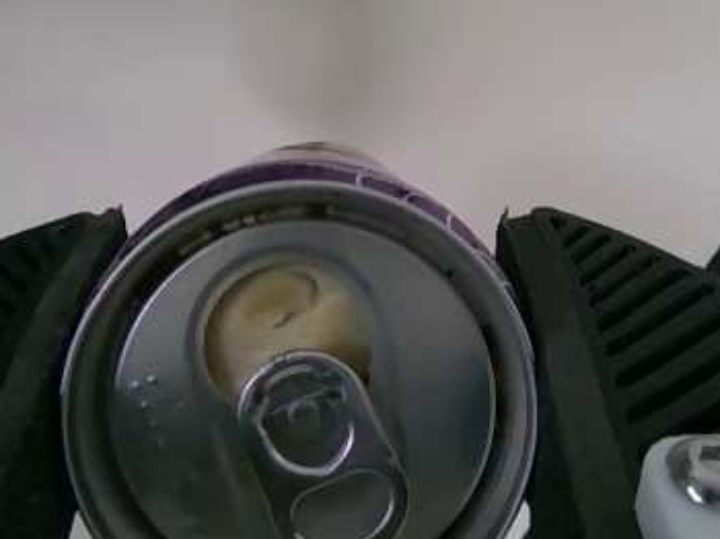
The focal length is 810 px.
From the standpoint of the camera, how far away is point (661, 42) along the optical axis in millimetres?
348

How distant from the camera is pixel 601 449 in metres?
0.08

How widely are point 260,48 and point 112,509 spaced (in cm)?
26.1

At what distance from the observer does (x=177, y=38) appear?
324mm

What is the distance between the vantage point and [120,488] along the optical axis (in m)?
0.10

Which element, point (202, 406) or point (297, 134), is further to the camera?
point (297, 134)

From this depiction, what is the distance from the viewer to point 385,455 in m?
0.09

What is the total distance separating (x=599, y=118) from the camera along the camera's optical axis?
34.6cm

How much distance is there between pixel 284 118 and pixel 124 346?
245 mm

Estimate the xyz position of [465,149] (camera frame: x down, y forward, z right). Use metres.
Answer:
(-0.051, 0.340, 0.045)

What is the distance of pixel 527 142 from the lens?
1.125 ft

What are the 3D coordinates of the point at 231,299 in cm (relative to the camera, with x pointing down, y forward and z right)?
(0.3, 9.7, -1.5)

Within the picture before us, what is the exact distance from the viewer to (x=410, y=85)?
1.102 ft

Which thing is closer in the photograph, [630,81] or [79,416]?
[79,416]

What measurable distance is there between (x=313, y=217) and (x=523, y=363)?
0.03 m

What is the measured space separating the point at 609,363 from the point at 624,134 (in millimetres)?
285

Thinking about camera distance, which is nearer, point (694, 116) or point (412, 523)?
point (412, 523)

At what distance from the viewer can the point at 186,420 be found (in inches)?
3.79

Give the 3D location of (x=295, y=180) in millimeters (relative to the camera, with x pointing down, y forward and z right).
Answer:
(-11, 95, -8)

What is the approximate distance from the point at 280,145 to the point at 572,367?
0.26 metres
